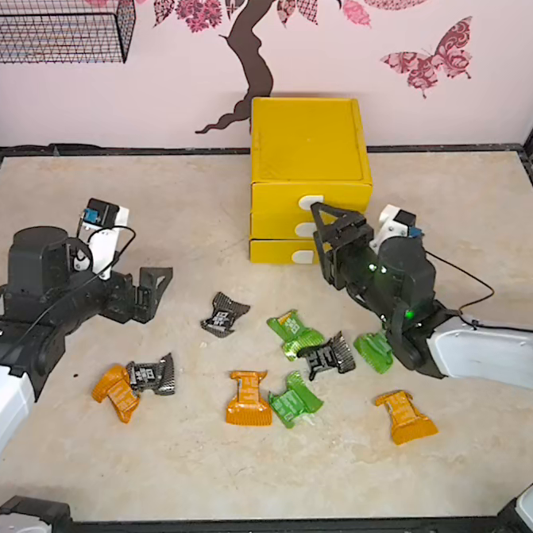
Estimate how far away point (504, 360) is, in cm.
57.5
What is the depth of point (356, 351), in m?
0.94
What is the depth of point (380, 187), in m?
1.17
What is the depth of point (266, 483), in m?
0.82
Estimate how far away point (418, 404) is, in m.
0.89
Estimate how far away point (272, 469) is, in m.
0.83
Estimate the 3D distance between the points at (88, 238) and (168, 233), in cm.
42.6
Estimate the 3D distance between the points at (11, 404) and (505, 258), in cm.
89.3
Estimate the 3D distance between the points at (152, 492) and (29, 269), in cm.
42.3
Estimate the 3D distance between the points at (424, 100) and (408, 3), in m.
0.23
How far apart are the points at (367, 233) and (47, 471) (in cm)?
56.8
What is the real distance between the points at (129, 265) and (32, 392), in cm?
52.0
